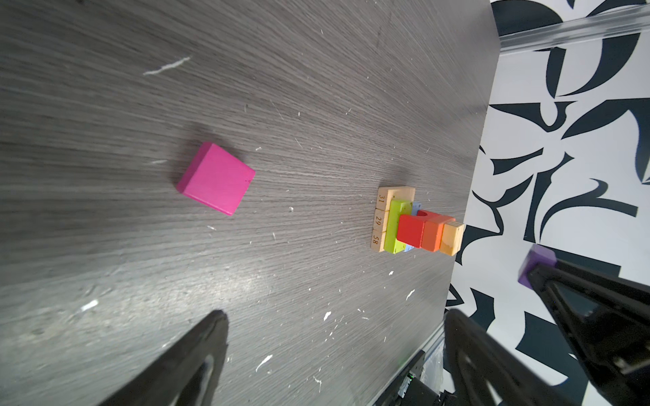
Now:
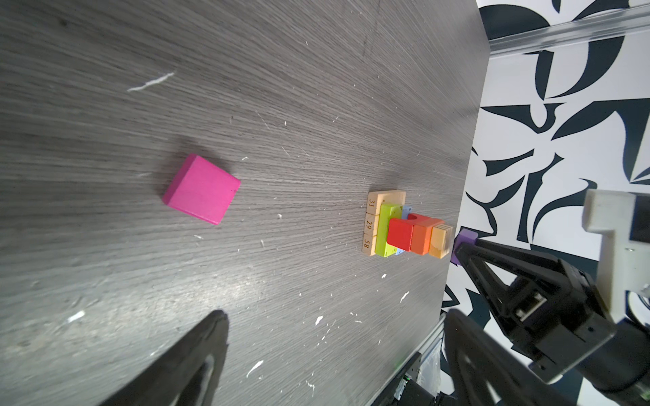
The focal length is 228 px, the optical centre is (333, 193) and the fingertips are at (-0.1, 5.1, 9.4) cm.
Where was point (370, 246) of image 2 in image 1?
[379, 242]
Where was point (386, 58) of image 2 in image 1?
[399, 50]
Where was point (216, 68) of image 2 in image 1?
[232, 54]
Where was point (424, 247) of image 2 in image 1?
[435, 243]
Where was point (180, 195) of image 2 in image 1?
[195, 184]
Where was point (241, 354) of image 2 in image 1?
[250, 348]
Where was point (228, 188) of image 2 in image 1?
[242, 179]
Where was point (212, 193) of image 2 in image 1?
[226, 183]
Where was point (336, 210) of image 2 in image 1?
[347, 204]
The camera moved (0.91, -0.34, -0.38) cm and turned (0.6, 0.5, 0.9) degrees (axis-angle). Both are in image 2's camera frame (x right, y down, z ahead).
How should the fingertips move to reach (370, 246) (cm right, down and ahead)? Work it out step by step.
Match in image 1: (379, 242)
Lens distortion: small
Corrected for the turn = (379, 242) rotated by (-0.6, -0.5, -0.9) degrees = (378, 244)
Disparity in x = 378 - 370 = 8 px, too small to triangulate
Depth by eye ~ 28.1 cm
Right of the camera ~ 4.6 cm
Down from the camera ~ 6.1 cm
From the fingertips = (right, down, depth) - fingertips = (4.6, 6.1, 28.1) - (-0.1, 5.1, 9.4) = (4.7, 1.0, 18.7) cm
Is that point where the fingertips would close? no
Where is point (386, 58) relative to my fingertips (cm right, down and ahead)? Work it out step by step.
Match in image 1: (399, 50)
Lens distortion: small
Corrected for the turn = (399, 50) rotated by (-0.6, -0.5, -0.9) degrees = (394, 53)
Disparity in x = 394 - 386 = 8 px, too small to triangulate
Depth by eye ~ 26.2 cm
Right of the camera ~ 6.0 cm
Down from the camera ~ -14.6 cm
From the fingertips = (right, down, depth) - fingertips = (6.0, -14.6, 26.2) - (-0.1, 5.1, 9.4) = (6.1, -19.7, 16.8) cm
Is that point where the fingertips would close? no
